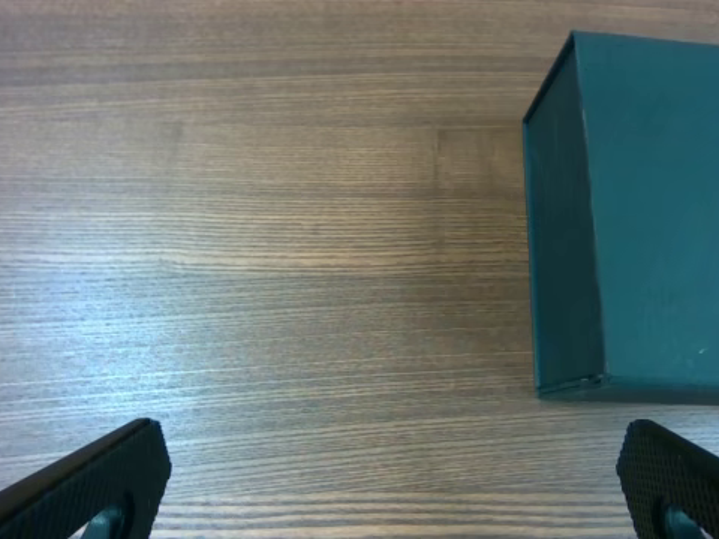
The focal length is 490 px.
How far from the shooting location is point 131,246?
290mm

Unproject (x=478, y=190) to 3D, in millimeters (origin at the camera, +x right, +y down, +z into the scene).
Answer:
(76, -50, 304)

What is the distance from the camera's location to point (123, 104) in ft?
1.052

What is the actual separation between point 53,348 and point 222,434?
0.338ft

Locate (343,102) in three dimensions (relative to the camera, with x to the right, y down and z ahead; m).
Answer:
(-0.010, -0.110, 0.323)

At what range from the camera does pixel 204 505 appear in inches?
9.70

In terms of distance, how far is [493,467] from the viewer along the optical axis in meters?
0.252

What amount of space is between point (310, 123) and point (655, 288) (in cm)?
22.3

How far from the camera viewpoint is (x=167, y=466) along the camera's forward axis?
3.92 inches

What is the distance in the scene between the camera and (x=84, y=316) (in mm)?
276

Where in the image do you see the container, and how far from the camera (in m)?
(712, 211), 0.211 m

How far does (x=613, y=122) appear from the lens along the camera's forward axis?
8.88 inches

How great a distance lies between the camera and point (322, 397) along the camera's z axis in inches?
10.37

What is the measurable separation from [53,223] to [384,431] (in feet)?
0.735

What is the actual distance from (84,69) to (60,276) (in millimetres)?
142

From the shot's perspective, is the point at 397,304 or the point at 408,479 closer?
the point at 408,479

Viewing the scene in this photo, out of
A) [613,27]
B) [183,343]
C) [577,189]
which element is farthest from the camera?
[613,27]

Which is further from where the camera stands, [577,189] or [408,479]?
[408,479]
